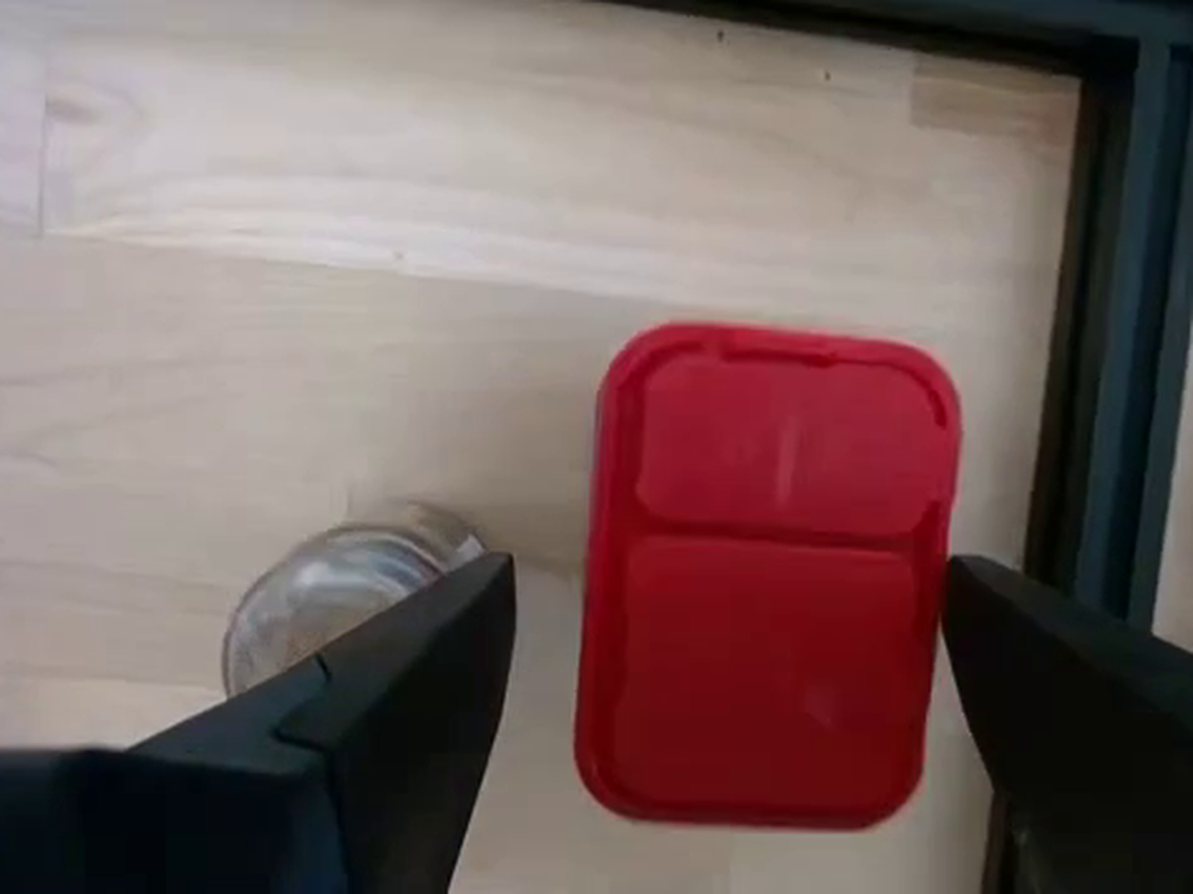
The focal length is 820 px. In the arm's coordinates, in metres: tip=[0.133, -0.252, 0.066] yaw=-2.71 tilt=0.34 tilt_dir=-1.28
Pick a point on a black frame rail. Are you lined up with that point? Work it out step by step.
Black frame rail: pixel (1148, 41)
Where the gripper would land: (731, 583)
Gap right in the image ≈ 0.095 m
Gap up in the image ≈ 0.101 m
Image right, in the arm's axes = (cos(yaw), sin(yaw)) = (cos(-2.71), sin(-2.71)) = (-0.908, -0.418)
Image up, in the arm's axes = (-sin(yaw), cos(yaw)) = (0.418, -0.908)
Move = gap right * image right + gap up * image up = 0.095 * (-0.908, -0.418) + 0.101 * (0.418, -0.908) = (-0.044, -0.131) m
Target = tip + move = (0.133, -0.252) + (-0.044, -0.131) = (0.089, -0.383) m
Length of the move = sqrt((-0.044)^2 + (-0.131)^2) = 0.138 m
Lined up (within 0.02 m)? 0.138 >= 0.02, so no
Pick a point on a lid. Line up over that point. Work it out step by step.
Lid: pixel (781, 436)
Where the gripper would land: (731, 583)
Gap right in the image ≈ 0.006 m
Gap up in the image ≈ 0.019 m
Image right, in the arm's axes = (cos(yaw), sin(yaw)) = (cos(-2.71), sin(-2.71)) = (-0.908, -0.418)
Image up, in the arm's axes = (-sin(yaw), cos(yaw)) = (0.418, -0.908)
Move = gap right * image right + gap up * image up = 0.006 * (-0.908, -0.418) + 0.019 * (0.418, -0.908) = (0.002, -0.020) m
Target = tip + move = (0.133, -0.252) + (0.002, -0.020) = (0.135, -0.272) m
Length of the move = sqrt(0.002^2 + (-0.020)^2) = 0.02010 m
Already lined up (within 0.02 m)? 0.02010 >= 0.02, so no
